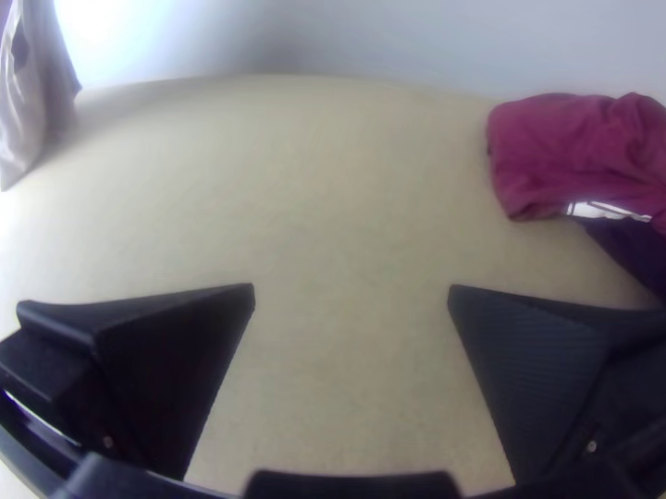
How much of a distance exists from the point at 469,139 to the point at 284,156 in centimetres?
20.4

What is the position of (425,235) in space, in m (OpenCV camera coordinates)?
(0.069, -0.010, 0.230)

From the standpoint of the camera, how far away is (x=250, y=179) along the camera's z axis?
0.28 metres

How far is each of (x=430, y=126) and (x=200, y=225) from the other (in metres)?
0.27

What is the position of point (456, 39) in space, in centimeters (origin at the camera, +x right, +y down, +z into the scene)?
(20.3, -34.5, 41.3)

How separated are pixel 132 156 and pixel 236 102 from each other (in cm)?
16.0

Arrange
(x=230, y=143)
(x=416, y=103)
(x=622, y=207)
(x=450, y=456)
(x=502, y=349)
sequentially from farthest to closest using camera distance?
(x=416, y=103)
(x=230, y=143)
(x=622, y=207)
(x=450, y=456)
(x=502, y=349)

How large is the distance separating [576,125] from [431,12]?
34.2 cm

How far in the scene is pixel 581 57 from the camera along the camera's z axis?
0.36 m

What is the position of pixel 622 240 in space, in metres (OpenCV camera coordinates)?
(0.240, 0.002, 0.184)

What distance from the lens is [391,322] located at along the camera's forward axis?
18.8cm

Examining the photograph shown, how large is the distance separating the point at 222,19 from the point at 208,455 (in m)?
0.65

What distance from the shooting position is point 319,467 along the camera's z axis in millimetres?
135

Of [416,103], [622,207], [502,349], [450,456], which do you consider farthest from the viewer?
[416,103]

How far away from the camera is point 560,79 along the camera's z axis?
15.93 inches

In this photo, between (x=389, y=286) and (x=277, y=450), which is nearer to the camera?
(x=277, y=450)

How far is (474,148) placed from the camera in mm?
306

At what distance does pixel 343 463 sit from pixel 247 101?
0.41 metres

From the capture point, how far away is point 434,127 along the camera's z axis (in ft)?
1.09

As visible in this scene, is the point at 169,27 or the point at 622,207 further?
the point at 169,27

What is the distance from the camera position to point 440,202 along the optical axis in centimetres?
25.2

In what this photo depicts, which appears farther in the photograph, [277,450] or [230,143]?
[230,143]

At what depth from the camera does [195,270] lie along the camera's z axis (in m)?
0.21
